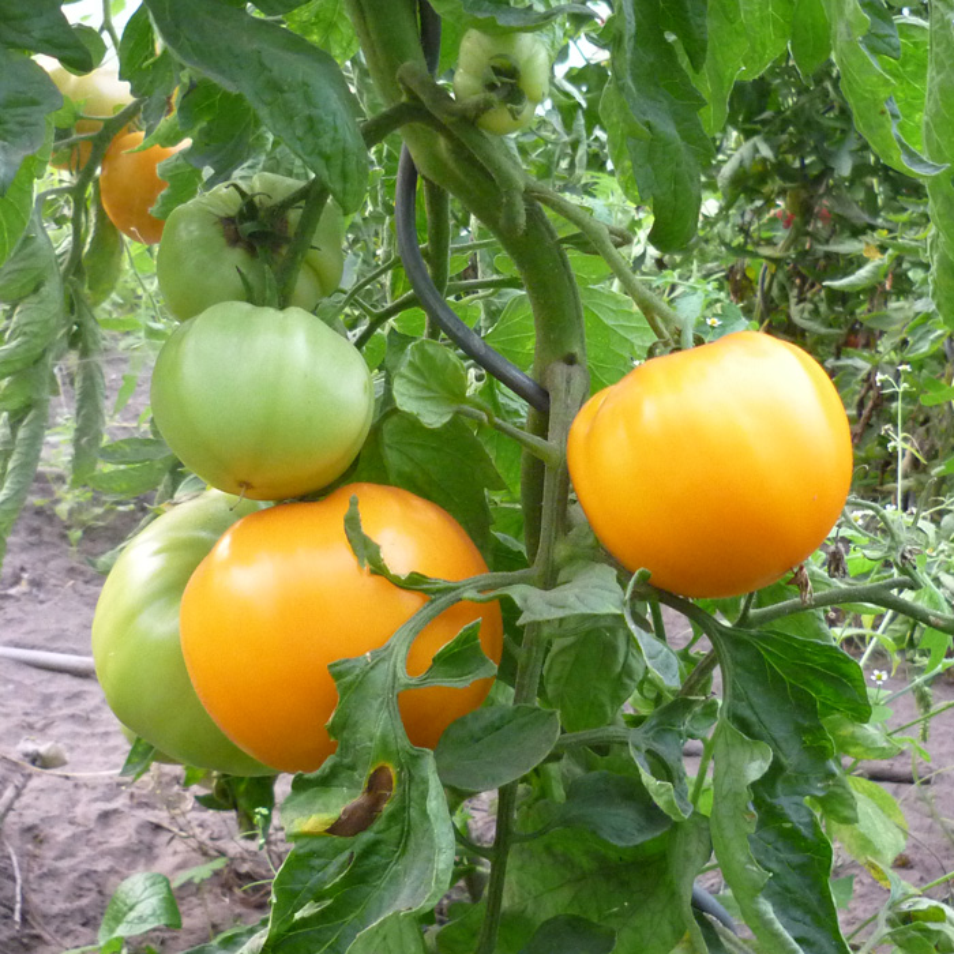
Measured from the camera, the tomato cluster located at [284, 566] is 425 mm away.
The distance from the camera to the tomato stem located at [613, 260] comes out to 441 mm.
A gripper closing on the large orange tomato located at [322, 620] needs an opening of about 90 mm.
Width-wise, the green stem located at [87, 179] comes in at 6 mm.
Of the two, the tomato leaf located at [375, 849] and the green stem located at [87, 179], the one nearest the camera is the tomato leaf.
